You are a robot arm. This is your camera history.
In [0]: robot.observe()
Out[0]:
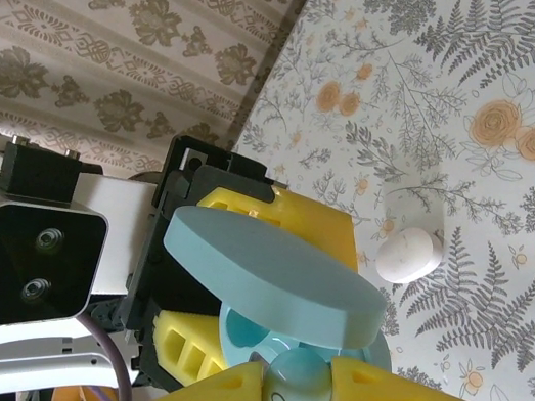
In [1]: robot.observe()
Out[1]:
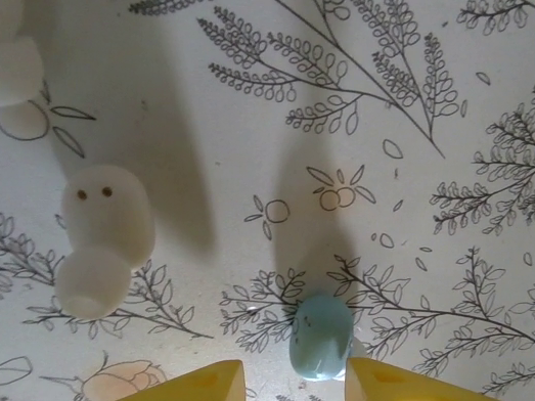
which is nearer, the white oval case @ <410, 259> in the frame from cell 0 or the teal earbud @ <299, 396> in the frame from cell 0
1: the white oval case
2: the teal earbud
2: the teal earbud
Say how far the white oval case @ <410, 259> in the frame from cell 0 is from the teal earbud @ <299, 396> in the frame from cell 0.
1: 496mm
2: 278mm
2: 278mm
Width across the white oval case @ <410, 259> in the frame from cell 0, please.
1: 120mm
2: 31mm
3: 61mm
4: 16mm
3: 61mm
